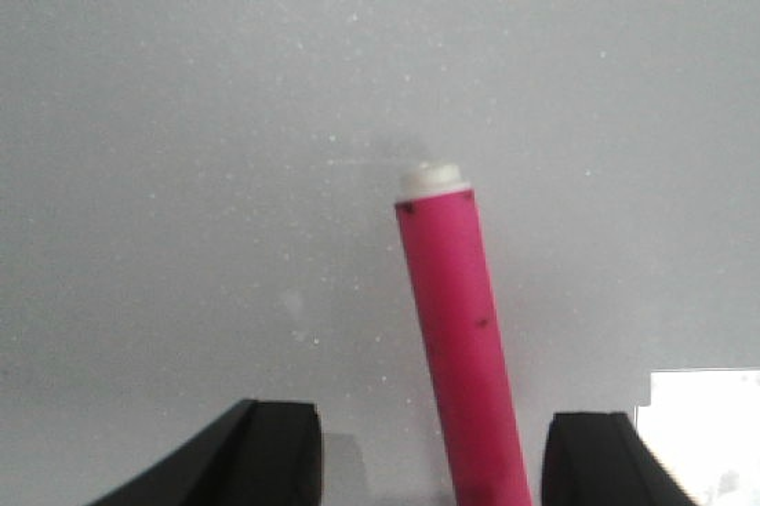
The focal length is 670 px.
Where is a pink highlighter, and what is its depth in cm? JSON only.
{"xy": [436, 213], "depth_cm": 12.4}
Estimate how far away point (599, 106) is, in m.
0.138
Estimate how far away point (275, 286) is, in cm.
14.2
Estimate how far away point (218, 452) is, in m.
0.092
